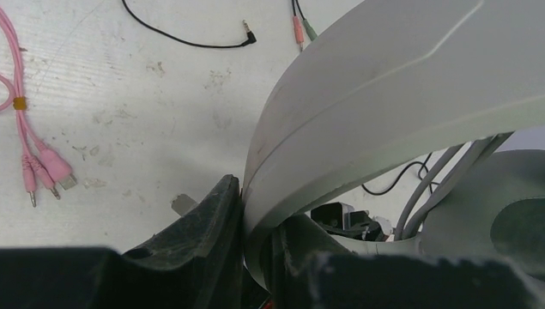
pixel 389,140 observed depth (centimeters) = 7.4
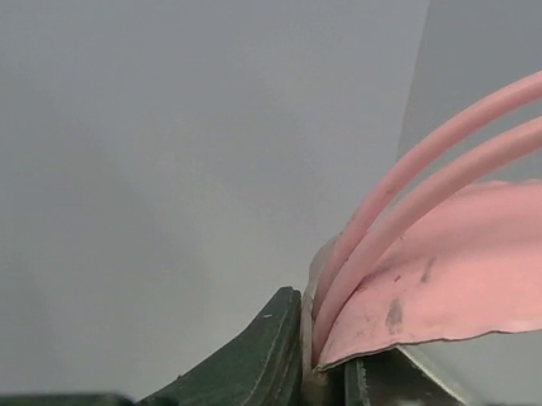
pixel 309,47 observed depth (centimeters) = 46.8
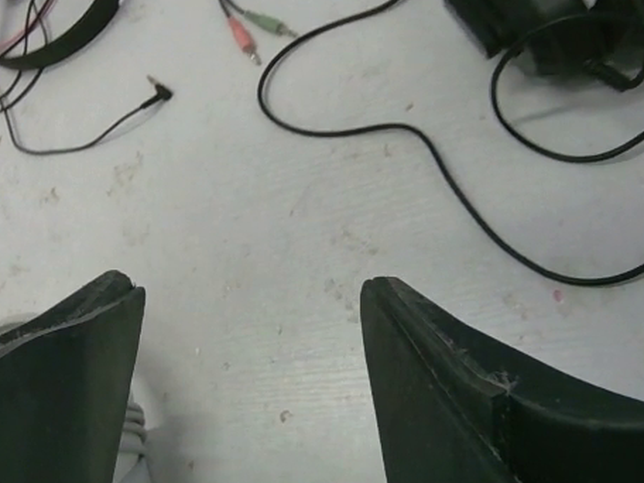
pixel 237,158 observed depth (centimeters) = 38.9
